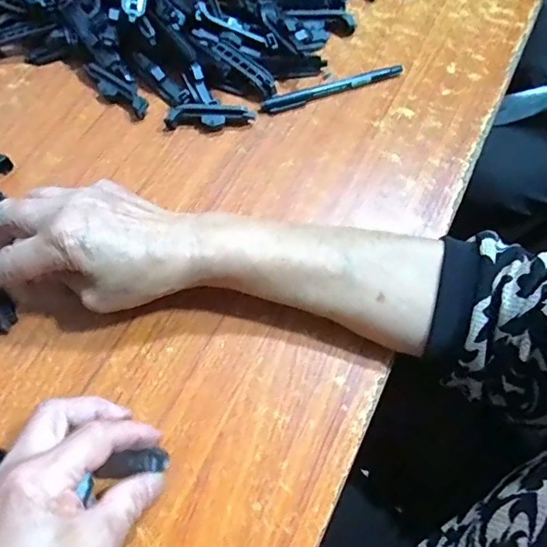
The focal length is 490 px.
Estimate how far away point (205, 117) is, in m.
0.411
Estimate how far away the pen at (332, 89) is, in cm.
44.2
